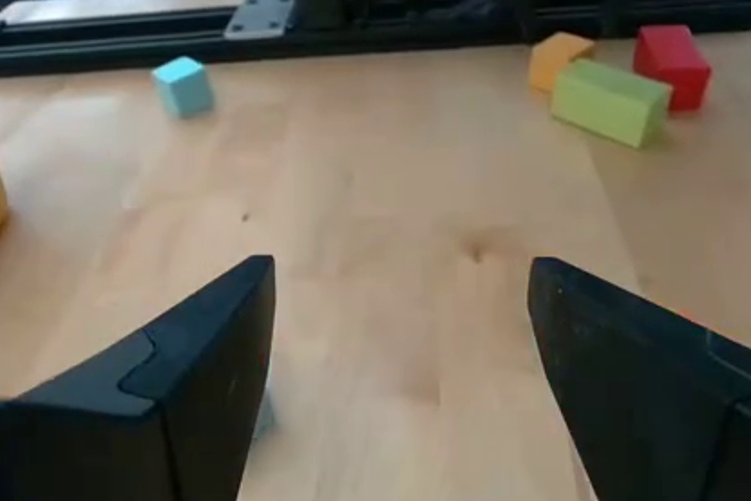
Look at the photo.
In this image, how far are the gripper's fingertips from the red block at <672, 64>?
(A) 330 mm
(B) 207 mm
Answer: (A)
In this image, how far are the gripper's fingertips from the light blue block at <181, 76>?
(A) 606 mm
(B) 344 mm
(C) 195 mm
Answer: (B)
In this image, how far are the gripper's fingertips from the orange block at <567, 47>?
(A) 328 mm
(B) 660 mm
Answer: (A)
